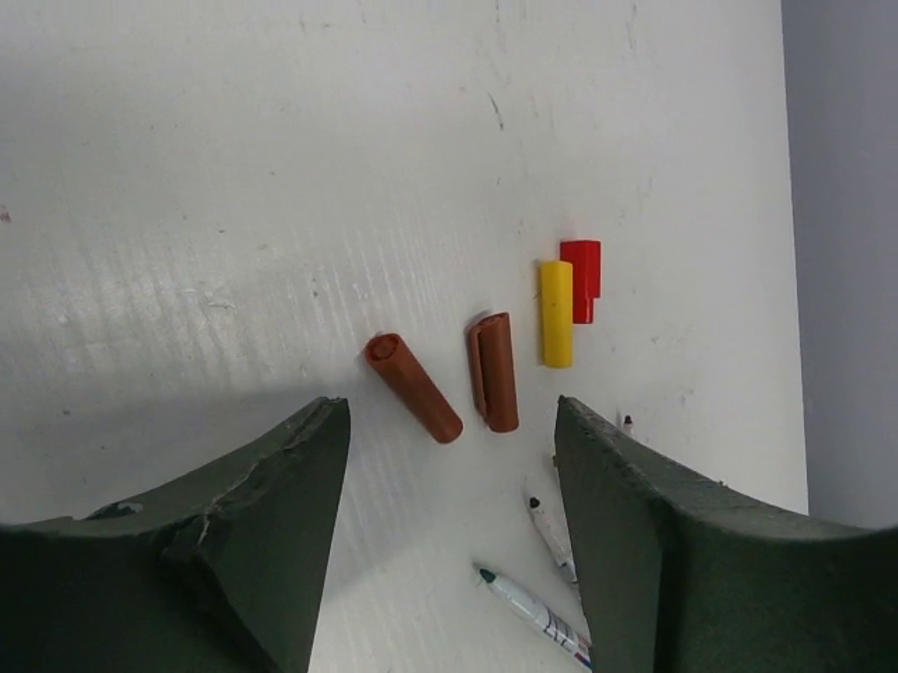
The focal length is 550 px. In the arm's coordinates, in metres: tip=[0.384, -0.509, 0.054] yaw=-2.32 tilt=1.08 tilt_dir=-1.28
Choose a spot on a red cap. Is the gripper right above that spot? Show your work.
Red cap: at (584, 253)
Where the gripper would land: (388, 399)
Offset right in the picture ≈ 0.083 m
Offset up in the picture ≈ 0.051 m
Picture right, in the arm's axes = (cos(yaw), sin(yaw)) = (cos(-2.32), sin(-2.32)) = (-0.681, -0.732)
Picture up, in the arm's axes = (-sin(yaw), cos(yaw)) = (0.732, -0.681)
Move = offset right × picture right + offset up × picture up = 0.083 × (-0.681, -0.732) + 0.051 × (0.732, -0.681) = (-0.019, -0.095) m
Goal = tip + move = (0.384, -0.509) + (-0.019, -0.095) = (0.365, -0.604) m
Length of the move = √((-0.019)² + (-0.095)²) = 0.097 m
Lined up (within 0.02 m)? 0.097 ≥ 0.02, so no
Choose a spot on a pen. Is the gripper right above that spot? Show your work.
Pen: at (525, 606)
Where the gripper would land: (388, 399)
Offset right in the picture ≈ 0.065 m
Offset up in the picture ≈ -0.087 m
Picture right, in the arm's axes = (cos(yaw), sin(yaw)) = (cos(-2.32), sin(-2.32)) = (-0.681, -0.732)
Picture up, in the arm's axes = (-sin(yaw), cos(yaw)) = (0.732, -0.681)
Move = offset right × picture right + offset up × picture up = 0.065 × (-0.681, -0.732) + (-0.087) × (0.732, -0.681) = (-0.108, 0.012) m
Goal = tip + move = (0.384, -0.509) + (-0.108, 0.012) = (0.276, -0.497) m
Length of the move = √((-0.108)² + 0.012²) = 0.109 m
Lined up (within 0.02 m)? 0.109 ≥ 0.02, so no
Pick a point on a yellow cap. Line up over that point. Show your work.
Yellow cap: at (556, 274)
Where the gripper would land: (388, 399)
Offset right in the picture ≈ 0.069 m
Offset up in the picture ≈ 0.043 m
Picture right, in the arm's axes = (cos(yaw), sin(yaw)) = (cos(-2.32), sin(-2.32)) = (-0.681, -0.732)
Picture up, in the arm's axes = (-sin(yaw), cos(yaw)) = (0.732, -0.681)
Move = offset right × picture right + offset up × picture up = 0.069 × (-0.681, -0.732) + 0.043 × (0.732, -0.681) = (-0.016, -0.080) m
Goal = tip + move = (0.384, -0.509) + (-0.016, -0.080) = (0.368, -0.589) m
Length of the move = √((-0.016)² + (-0.080)²) = 0.082 m
Lined up before the move (within 0.02 m)? 0.082 ≥ 0.02, so no
